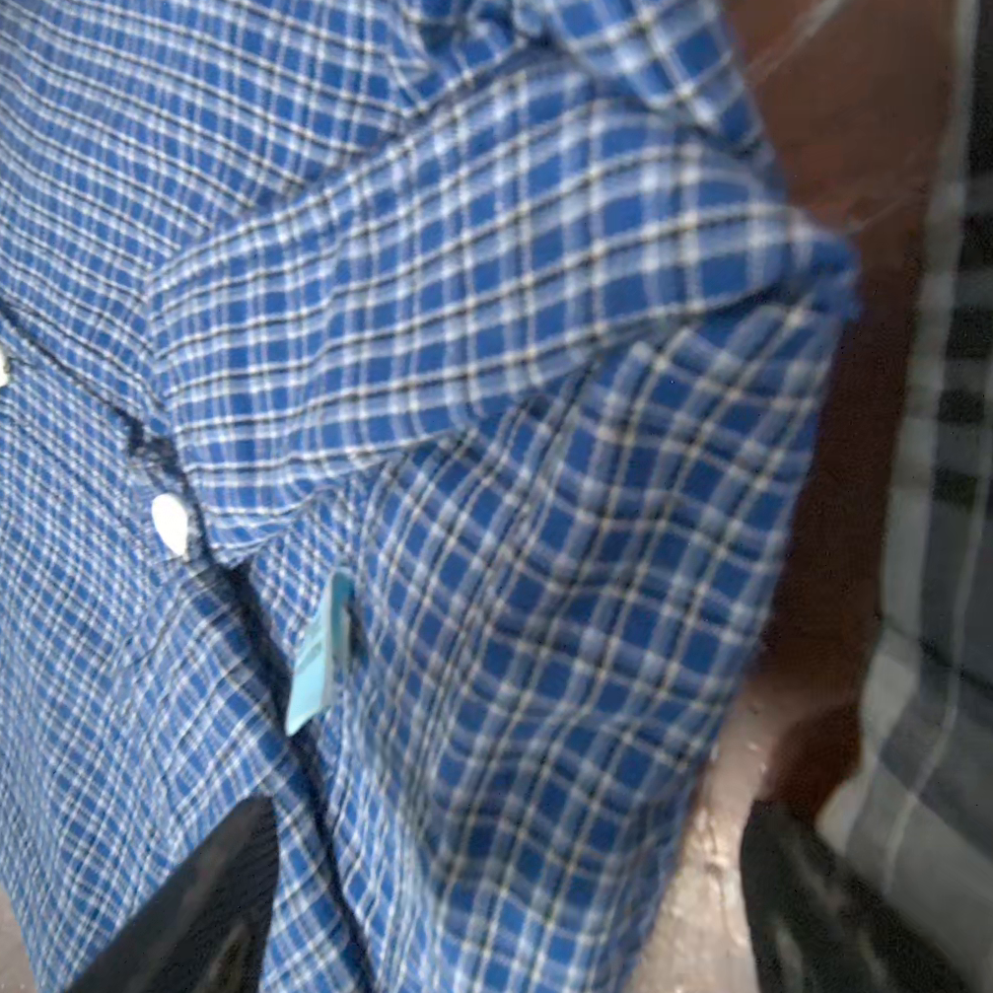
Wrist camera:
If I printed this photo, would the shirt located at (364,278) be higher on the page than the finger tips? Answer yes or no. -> Yes.
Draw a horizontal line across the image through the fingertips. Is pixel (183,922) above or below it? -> In the image, pixel (183,922) is below the fingertips.
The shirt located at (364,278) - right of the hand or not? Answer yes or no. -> No
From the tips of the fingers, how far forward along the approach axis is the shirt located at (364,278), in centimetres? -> The shirt located at (364,278) is 4 cm ahead.
